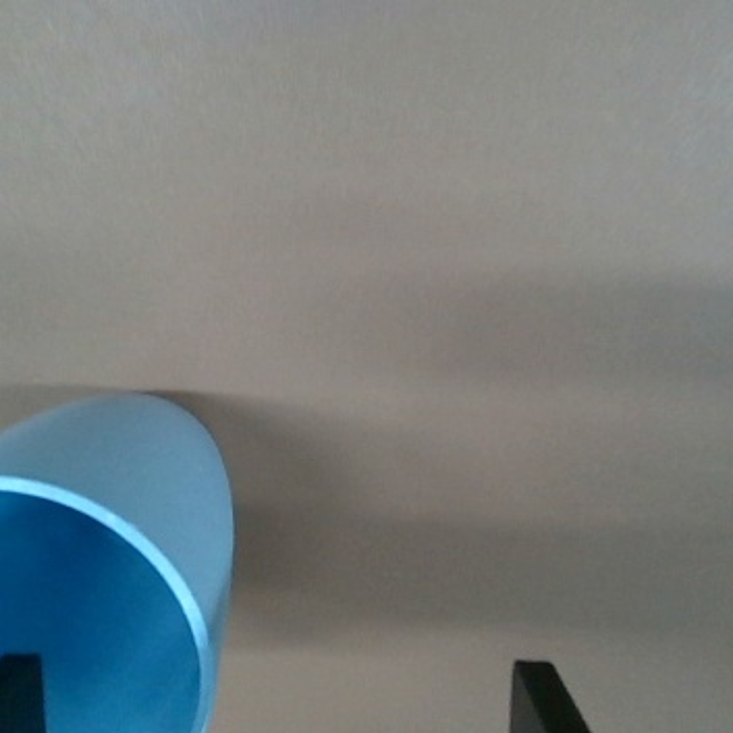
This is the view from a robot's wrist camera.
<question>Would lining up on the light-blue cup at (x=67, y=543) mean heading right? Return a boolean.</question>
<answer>False</answer>
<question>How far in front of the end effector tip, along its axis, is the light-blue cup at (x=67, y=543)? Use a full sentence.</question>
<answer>To be level with the light-blue cup at (x=67, y=543), the gripper must still advance 8.2 cm.</answer>
